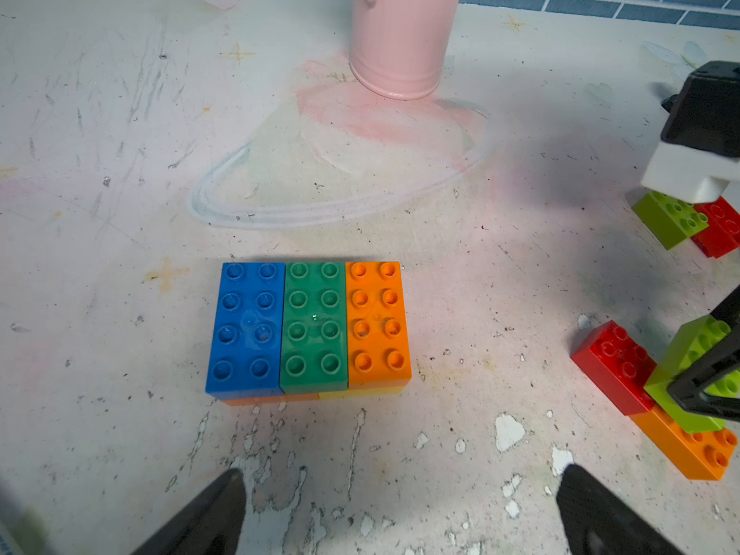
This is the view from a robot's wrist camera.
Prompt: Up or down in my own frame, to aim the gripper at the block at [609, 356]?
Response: down

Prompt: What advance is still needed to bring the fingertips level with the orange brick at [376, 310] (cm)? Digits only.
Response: 8.7

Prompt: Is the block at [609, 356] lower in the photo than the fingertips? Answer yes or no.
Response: no

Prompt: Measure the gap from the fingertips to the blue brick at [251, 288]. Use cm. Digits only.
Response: 11.9

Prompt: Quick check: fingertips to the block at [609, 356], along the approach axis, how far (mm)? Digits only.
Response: 100

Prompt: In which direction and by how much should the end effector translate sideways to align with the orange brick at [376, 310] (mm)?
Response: 14 to the left

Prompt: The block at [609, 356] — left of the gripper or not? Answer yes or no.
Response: no

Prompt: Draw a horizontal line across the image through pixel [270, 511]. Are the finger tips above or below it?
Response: above

